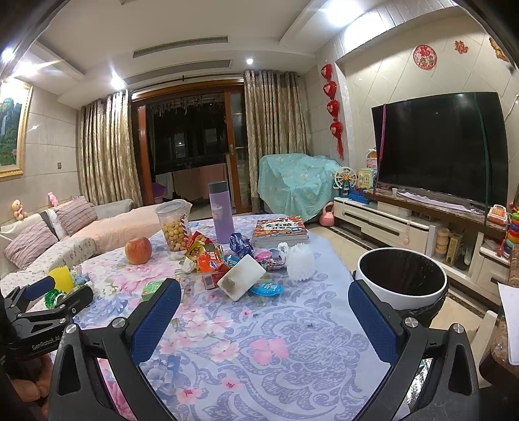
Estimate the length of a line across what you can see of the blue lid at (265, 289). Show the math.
Physical size ≈ 6.2 cm
Opposite edges: (249, 290), (283, 289)
Size in the image = √((283 − 249)² + (290 − 289)²) = 34 px
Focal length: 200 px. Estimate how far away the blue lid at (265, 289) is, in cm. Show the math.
Distance = focal length × physical size / size in the image = 200 × 6.2 / 34 = 36.5 cm
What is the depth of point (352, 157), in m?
1.974
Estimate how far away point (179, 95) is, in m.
2.347
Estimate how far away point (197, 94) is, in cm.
247.5
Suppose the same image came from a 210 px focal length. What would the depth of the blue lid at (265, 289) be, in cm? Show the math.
Distance = focal length × physical size / size in the image = 210 × 6.2 / 34 = 38.3 cm
